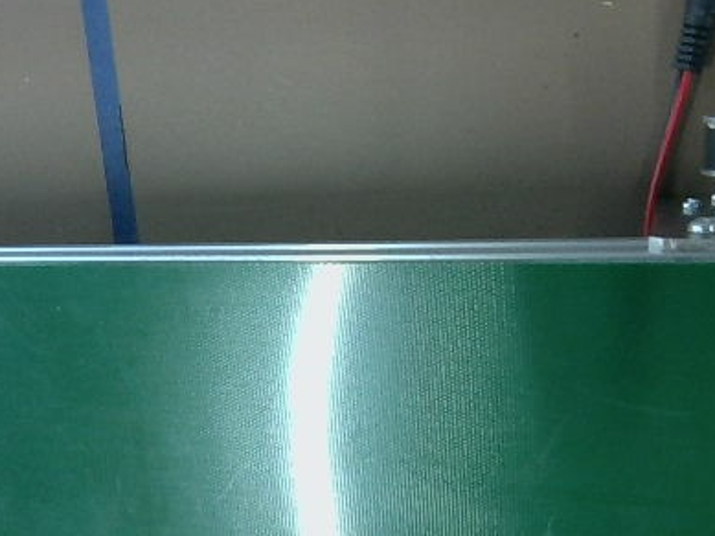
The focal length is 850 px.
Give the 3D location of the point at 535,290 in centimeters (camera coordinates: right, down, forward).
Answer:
(4.2, 0.5, 19.7)

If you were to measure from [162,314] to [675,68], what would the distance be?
0.157 m

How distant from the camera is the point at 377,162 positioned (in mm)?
277

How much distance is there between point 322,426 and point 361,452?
0.040 ft

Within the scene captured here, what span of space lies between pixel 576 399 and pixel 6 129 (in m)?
0.233

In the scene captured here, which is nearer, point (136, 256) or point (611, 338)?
point (611, 338)

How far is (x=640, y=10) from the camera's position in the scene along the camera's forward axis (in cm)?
24.2

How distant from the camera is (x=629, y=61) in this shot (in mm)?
246

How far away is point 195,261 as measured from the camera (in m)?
0.226

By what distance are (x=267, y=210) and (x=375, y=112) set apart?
0.051 m

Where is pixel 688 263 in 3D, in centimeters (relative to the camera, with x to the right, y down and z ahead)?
(7.2, -0.1, 18.4)

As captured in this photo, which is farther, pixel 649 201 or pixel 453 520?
pixel 649 201

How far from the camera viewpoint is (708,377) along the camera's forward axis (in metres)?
0.188

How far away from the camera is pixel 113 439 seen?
247 millimetres

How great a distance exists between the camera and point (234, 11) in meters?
0.283

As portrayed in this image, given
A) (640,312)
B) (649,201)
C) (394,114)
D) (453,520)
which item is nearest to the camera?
(640,312)

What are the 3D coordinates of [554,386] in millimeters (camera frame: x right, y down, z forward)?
(47, 28, 201)

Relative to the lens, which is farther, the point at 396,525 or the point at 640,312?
the point at 396,525

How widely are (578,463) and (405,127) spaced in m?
0.121

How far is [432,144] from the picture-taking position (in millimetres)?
270

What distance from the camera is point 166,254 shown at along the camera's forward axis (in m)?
0.233

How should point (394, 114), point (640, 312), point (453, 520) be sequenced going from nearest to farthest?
point (640, 312) → point (453, 520) → point (394, 114)
